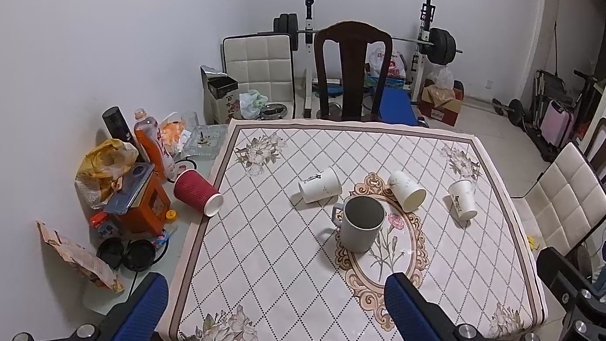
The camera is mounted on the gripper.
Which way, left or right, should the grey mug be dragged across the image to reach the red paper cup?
Left
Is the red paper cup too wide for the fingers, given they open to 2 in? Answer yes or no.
Yes
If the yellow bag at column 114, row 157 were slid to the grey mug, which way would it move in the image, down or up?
Down
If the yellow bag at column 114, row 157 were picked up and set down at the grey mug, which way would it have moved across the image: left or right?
Right
